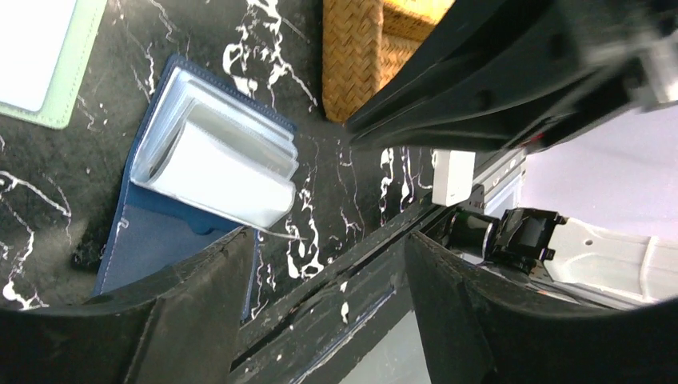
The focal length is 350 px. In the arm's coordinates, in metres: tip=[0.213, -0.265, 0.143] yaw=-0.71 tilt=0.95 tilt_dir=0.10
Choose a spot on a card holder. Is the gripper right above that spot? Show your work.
Card holder: at (209, 171)
Going straight down, the gripper lands at: (215, 194)
Error right in the image ≈ -0.004 m
Error up in the image ≈ 0.015 m
Image right, in the arm's axes = (cos(yaw), sin(yaw)) = (cos(-0.71), sin(-0.71)) = (0.758, -0.652)
Image up, in the arm's axes = (-sin(yaw), cos(yaw)) = (0.652, 0.758)
Move = error right * image right + error up * image up = -0.004 * (0.758, -0.652) + 0.015 * (0.652, 0.758) = (0.007, 0.014) m
Target = tip + move = (0.213, -0.265) + (0.007, 0.014) = (0.220, -0.251) m
Length of the move = sqrt(0.007^2 + 0.014^2) = 0.016 m
Lined up (within 0.02 m)? 0.016 < 0.02, so yes
